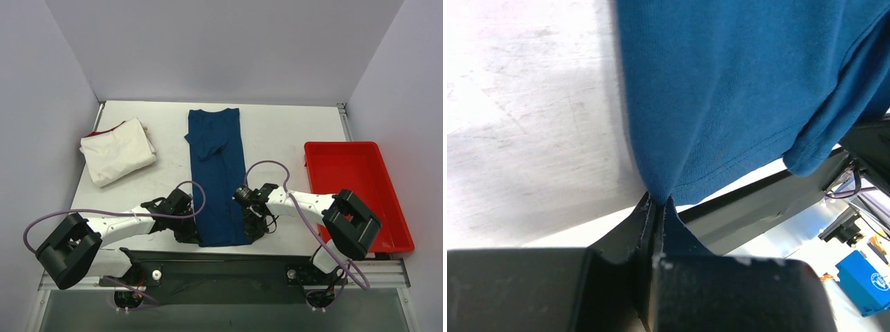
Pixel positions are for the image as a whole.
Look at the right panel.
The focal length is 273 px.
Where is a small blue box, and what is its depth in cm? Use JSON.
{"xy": [866, 273], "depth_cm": 250.7}
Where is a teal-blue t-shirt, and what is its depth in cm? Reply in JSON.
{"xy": [724, 90], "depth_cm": 11.7}
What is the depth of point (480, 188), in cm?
8.8
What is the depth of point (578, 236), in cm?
13.8
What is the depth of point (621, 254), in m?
0.07
